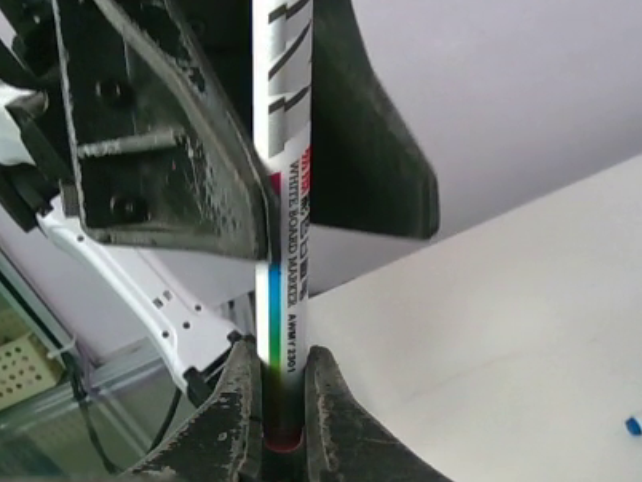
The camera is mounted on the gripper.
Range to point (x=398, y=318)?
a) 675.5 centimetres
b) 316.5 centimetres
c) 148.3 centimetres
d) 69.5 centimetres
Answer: d
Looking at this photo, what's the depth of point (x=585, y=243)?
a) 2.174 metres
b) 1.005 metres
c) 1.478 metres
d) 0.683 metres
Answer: d
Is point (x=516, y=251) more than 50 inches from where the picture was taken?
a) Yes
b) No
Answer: b
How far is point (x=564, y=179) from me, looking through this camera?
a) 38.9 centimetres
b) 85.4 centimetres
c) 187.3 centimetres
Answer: b
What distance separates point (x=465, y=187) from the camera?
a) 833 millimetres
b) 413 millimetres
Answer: a
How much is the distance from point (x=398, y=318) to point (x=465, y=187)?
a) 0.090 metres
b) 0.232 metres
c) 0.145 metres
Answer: b
